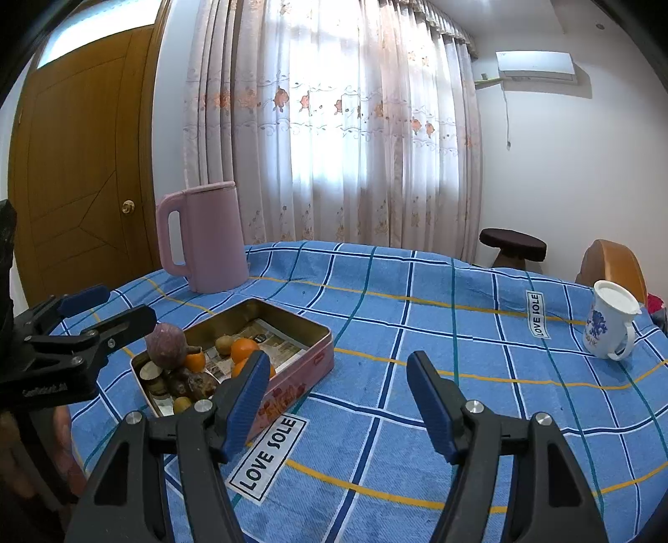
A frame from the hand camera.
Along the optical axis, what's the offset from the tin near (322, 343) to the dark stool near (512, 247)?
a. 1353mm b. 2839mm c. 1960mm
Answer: a
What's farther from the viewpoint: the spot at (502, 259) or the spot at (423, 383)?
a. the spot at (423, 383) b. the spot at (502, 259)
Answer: b
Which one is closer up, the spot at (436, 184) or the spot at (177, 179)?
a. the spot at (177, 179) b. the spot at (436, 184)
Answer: a
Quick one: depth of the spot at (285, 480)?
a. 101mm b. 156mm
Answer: b
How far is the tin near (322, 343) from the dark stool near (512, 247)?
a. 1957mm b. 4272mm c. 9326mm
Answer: a
